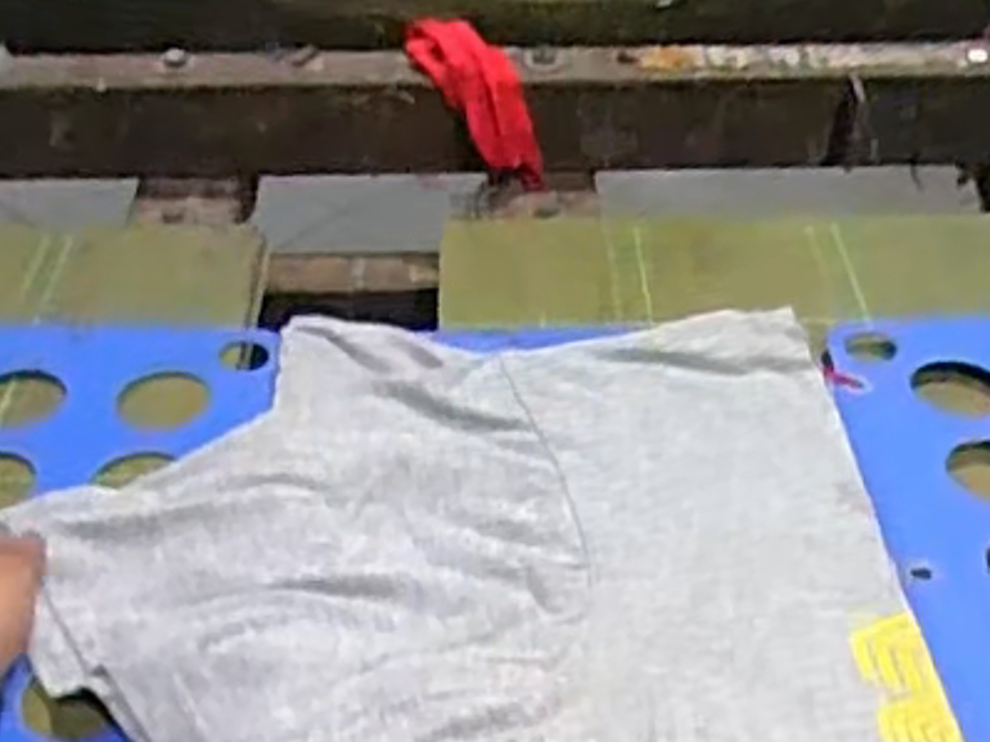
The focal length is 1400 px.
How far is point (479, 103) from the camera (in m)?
0.737
